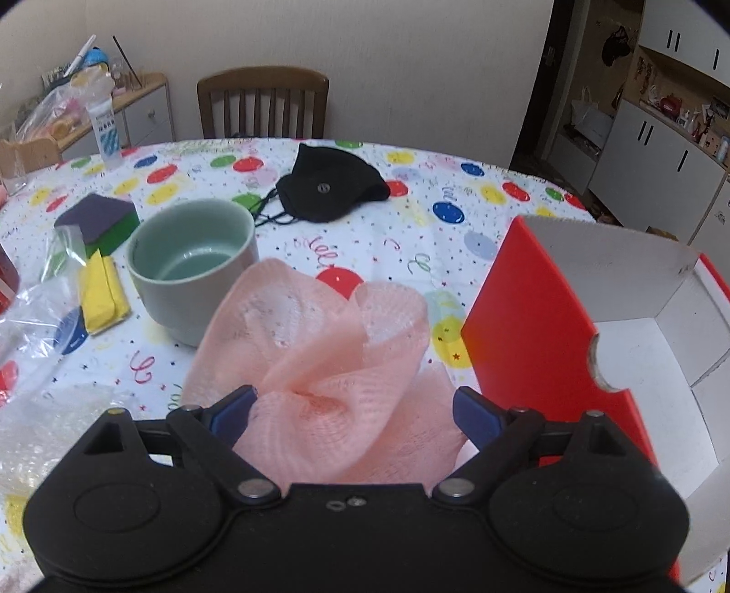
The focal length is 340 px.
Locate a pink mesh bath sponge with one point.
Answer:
[320,351]

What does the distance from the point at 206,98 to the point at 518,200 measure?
3.317 feet

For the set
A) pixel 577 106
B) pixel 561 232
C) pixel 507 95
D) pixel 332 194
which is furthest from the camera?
pixel 577 106

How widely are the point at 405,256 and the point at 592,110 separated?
2852 millimetres

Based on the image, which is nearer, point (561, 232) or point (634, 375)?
point (561, 232)

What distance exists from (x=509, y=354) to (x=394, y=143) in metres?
1.10

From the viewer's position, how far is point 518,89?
91.6 cm

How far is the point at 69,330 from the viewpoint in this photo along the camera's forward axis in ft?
0.68

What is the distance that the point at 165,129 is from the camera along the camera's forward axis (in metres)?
0.90

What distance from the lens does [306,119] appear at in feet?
3.17

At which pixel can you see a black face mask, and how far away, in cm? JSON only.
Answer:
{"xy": [331, 187], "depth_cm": 33.8}

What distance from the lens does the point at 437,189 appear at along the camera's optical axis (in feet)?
1.30

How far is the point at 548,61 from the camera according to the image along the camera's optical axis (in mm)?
1892

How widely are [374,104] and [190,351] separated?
3.497 feet

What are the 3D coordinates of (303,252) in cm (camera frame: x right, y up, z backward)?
(-4.9, 5.2, -29.5)

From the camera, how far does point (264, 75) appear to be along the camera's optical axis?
84.8 cm

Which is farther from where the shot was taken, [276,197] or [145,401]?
[276,197]

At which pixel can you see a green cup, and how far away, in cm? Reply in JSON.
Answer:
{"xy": [192, 265], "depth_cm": 23.6}

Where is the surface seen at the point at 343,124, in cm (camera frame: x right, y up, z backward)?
(-4.9, 63.6, -103.8)

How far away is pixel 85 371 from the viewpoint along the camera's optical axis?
0.19m
